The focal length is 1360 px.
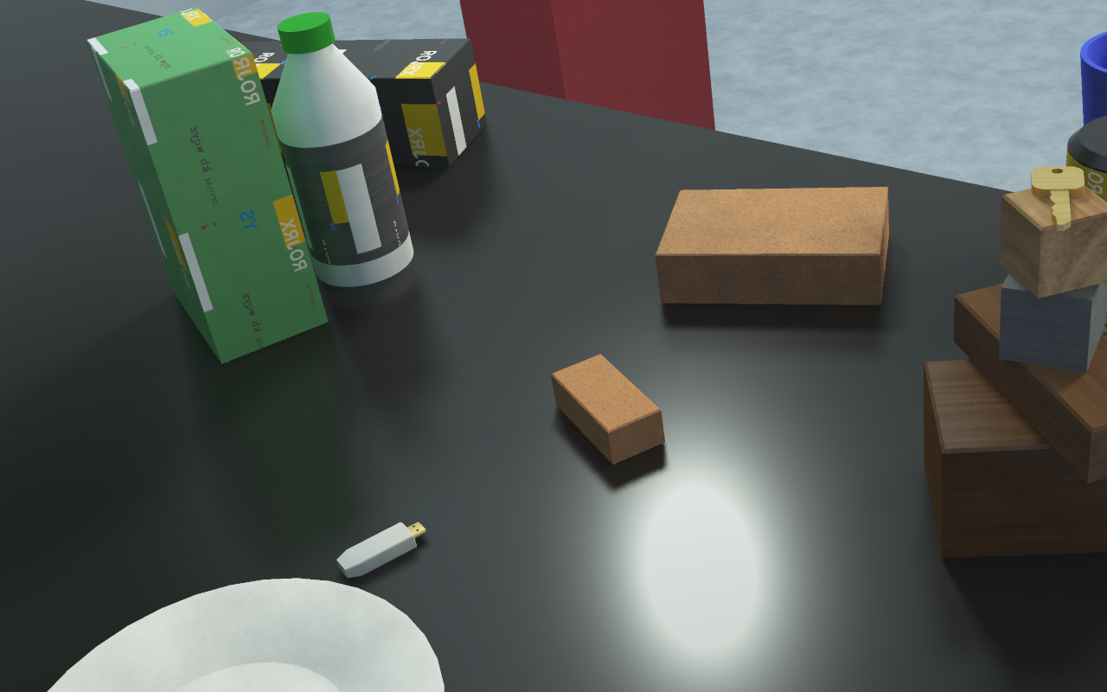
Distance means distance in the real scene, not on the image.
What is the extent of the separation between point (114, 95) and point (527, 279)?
0.25 meters

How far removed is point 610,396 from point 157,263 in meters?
0.38

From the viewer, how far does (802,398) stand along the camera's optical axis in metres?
0.66

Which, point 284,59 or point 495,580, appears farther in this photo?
point 284,59

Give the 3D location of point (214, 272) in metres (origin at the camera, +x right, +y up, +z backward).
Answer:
(-0.184, 0.040, -0.740)

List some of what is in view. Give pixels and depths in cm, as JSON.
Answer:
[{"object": "box", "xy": [608, 408], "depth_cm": 64.2}]

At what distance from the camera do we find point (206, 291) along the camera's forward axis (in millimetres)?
743

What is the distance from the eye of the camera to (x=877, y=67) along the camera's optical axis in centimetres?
318.2

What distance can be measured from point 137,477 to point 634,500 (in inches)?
10.13

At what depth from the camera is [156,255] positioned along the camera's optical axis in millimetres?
896

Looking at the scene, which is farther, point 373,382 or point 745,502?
point 373,382

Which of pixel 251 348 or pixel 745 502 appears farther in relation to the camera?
pixel 251 348

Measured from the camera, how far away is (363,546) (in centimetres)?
60.4

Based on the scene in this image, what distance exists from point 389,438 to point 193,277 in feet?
0.49

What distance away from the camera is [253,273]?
0.75m

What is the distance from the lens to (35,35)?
1346mm

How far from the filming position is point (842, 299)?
72.0cm

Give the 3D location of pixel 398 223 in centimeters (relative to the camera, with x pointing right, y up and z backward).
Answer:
(-9.3, 7.3, -81.8)
